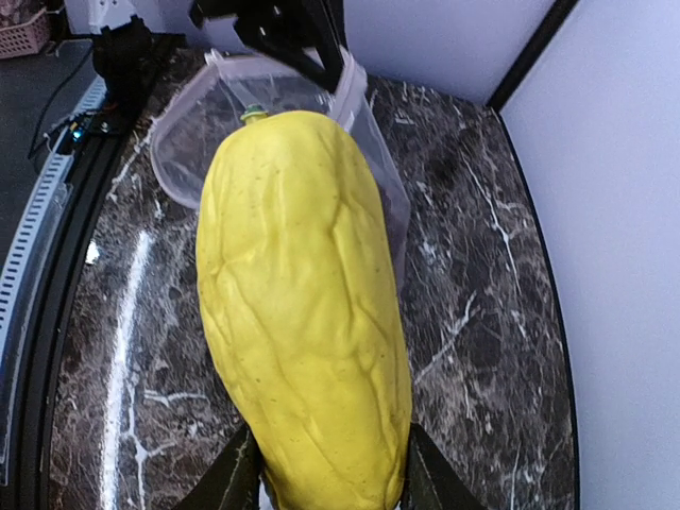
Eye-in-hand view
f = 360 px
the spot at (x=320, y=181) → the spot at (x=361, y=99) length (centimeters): 15.1
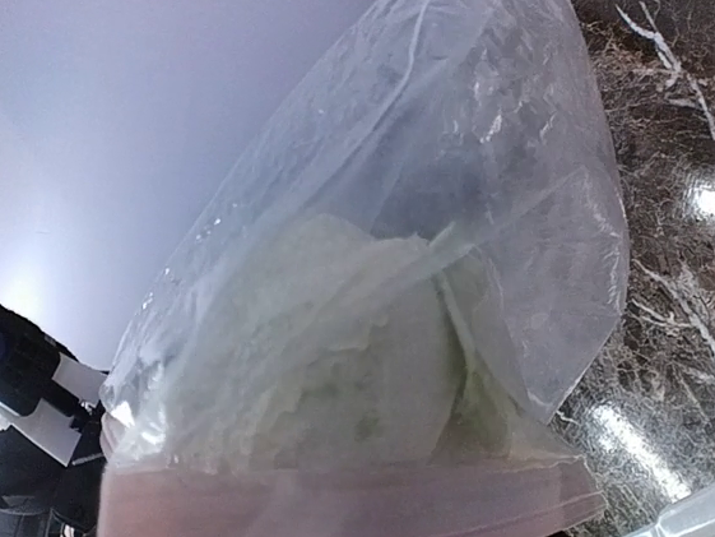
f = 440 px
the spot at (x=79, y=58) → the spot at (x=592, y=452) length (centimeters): 82.6
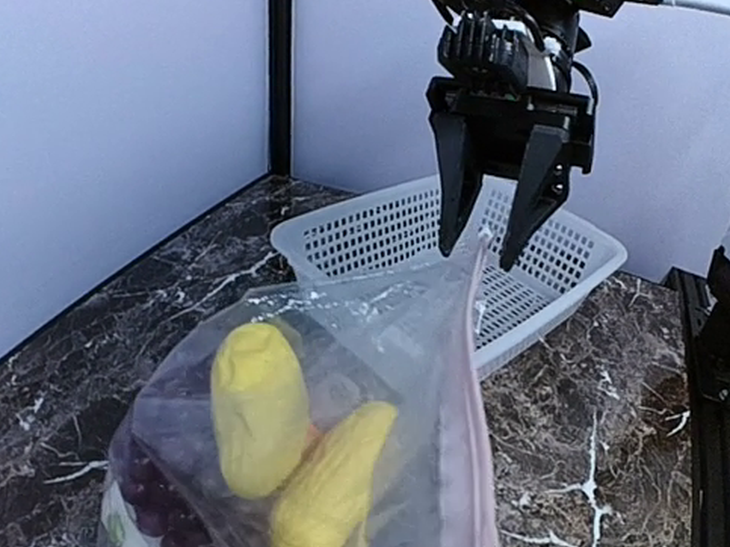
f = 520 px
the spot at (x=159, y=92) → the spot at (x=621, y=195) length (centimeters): 70.1
